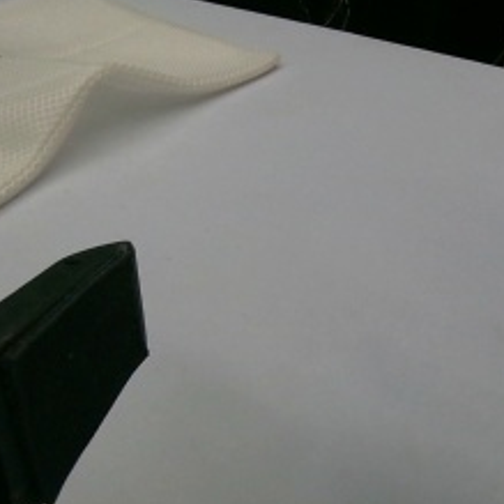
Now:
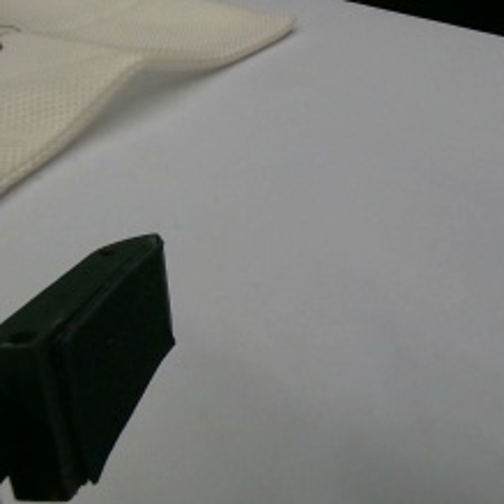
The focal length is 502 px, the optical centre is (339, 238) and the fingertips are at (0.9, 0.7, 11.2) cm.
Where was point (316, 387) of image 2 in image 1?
[304, 413]
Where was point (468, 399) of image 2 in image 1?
[465, 423]
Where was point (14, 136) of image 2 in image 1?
out of view
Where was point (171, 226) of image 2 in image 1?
[157, 254]
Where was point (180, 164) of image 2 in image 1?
[167, 192]
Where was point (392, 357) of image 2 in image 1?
[384, 381]
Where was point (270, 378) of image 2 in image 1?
[256, 405]
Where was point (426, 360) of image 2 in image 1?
[420, 383]
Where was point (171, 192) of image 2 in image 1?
[157, 220]
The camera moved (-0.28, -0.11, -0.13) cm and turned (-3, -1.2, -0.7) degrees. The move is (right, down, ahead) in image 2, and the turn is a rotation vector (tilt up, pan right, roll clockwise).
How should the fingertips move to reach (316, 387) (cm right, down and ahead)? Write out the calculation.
Same point in image 1: (304, 413)
Lens distortion: small
With the camera's turn undone = (304, 413) rotated by (3, 1.2, 0.7) degrees = (313, 383)
Parallax in y = 383 - 387 = -4 px, too small to triangulate
Depth by eye: about 18.5 cm
Right of the camera = (x - centre x) * depth / focal length = (316 - 339) * 18.5 / 502 = -0.8 cm
Down from the camera = (y - centre y) * depth / focal length = (387 - 238) * 18.5 / 502 = 5.5 cm
From the fingertips = (right, down, depth) - fingertips = (-0.8, 5.5, 18.5) - (0.9, 0.7, 11.2) = (-1.7, 4.8, 7.3) cm
Would the fingertips close on that exact spot? no
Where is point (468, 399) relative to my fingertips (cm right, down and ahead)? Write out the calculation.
Same point in image 1: (465, 423)
Lens distortion: small
With the camera's turn undone = (465, 423) rotated by (3, 1.2, 0.7) degrees = (472, 396)
Parallax in x = 472 - 468 = 4 px, too small to triangulate
Depth by eye: about 18.5 cm
Right of the camera = (x - centre x) * depth / focal length = (468 - 339) * 18.5 / 502 = 4.8 cm
Down from the camera = (y - centre y) * depth / focal length = (399 - 238) * 18.5 / 502 = 5.9 cm
From the fingertips = (right, down, depth) - fingertips = (4.8, 5.9, 18.5) - (0.9, 0.7, 11.2) = (3.9, 5.2, 7.3) cm
Would the fingertips close on that exact spot? no
